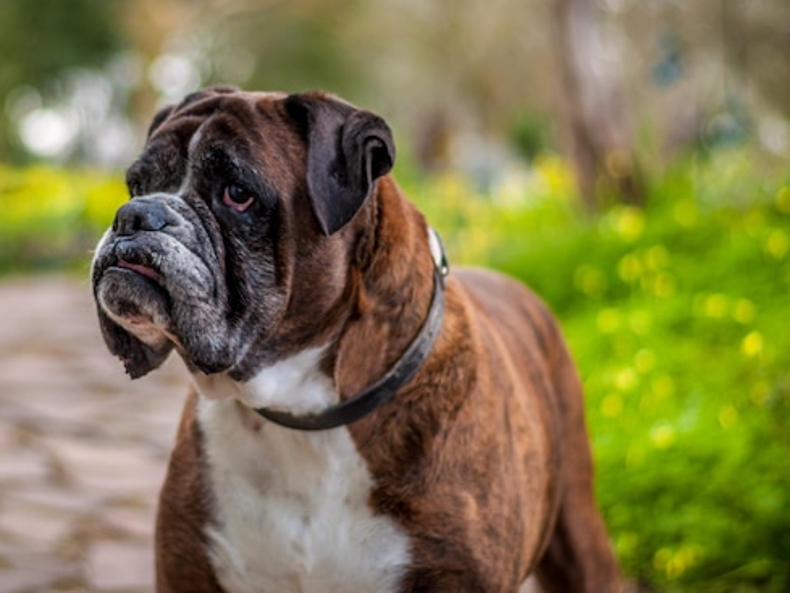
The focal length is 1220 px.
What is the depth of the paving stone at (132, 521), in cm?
442.6
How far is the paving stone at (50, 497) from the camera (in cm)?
455.1
